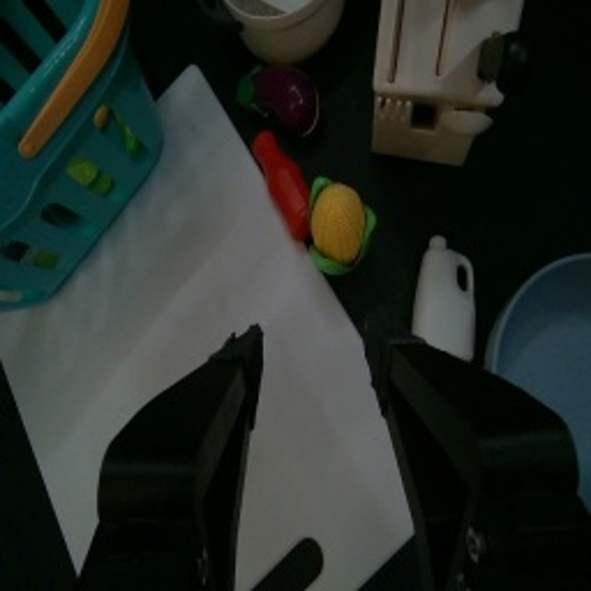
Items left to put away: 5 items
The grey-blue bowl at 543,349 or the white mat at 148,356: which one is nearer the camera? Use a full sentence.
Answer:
Between the grey-blue bowl at 543,349 and the white mat at 148,356, the one closer to the camera is the grey-blue bowl.
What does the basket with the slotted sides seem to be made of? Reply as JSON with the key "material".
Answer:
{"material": "plastic"}
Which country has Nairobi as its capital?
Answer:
Kenya
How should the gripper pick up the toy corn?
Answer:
Gently, by its sides
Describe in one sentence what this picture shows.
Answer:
A black two-fingered gripper is poised over a dark surface with a white sheet, toy food, a white bottle with a handle, a basket and other containers.
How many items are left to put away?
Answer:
5 items
